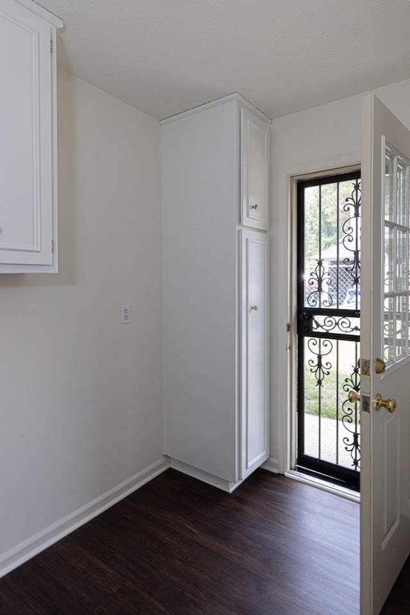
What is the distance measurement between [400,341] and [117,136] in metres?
1.94

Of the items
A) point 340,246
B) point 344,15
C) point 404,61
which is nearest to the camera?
point 344,15

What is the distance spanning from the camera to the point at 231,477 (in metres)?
2.29

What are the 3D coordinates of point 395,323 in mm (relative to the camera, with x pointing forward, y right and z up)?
(1604, 837, -69)

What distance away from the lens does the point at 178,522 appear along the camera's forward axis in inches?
81.0

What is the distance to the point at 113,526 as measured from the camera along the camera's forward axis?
203 cm

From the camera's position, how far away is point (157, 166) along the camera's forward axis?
8.25 ft

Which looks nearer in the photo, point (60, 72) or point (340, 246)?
point (60, 72)

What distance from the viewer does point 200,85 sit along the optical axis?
2.06 metres

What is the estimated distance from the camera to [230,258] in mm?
2227

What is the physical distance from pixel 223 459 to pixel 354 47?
235 centimetres

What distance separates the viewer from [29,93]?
4.81 ft

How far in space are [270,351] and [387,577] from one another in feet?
4.48

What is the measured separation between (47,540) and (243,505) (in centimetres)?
110

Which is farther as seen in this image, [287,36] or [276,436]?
[276,436]

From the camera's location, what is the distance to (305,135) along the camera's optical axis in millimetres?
2371

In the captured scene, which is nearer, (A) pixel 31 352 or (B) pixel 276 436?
(A) pixel 31 352

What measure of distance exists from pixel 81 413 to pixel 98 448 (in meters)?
0.26

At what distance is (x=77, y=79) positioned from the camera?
1992 millimetres

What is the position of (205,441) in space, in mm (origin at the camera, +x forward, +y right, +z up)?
(2402, 2, -879)

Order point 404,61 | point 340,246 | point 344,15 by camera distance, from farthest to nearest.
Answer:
point 340,246
point 404,61
point 344,15

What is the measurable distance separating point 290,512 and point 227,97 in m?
2.48

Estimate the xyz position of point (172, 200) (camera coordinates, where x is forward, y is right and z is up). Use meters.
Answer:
(2.50, -0.23, 0.73)
